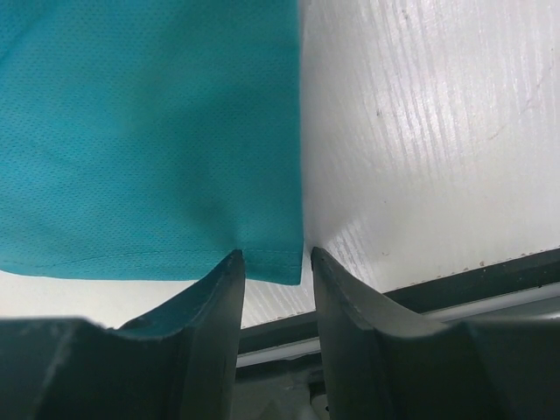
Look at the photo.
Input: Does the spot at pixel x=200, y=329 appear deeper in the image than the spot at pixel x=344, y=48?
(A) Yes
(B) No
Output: B
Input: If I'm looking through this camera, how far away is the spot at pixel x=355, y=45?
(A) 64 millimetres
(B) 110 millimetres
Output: B
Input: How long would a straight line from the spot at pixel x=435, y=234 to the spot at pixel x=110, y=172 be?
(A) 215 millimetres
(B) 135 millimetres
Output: B
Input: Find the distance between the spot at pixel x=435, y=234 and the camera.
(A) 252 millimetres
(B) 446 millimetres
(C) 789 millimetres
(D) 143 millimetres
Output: D
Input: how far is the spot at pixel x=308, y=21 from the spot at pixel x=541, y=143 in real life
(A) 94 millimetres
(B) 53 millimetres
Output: A
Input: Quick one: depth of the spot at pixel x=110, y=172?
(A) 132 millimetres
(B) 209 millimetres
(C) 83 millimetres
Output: A
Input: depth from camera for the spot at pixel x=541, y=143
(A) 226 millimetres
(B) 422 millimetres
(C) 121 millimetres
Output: C
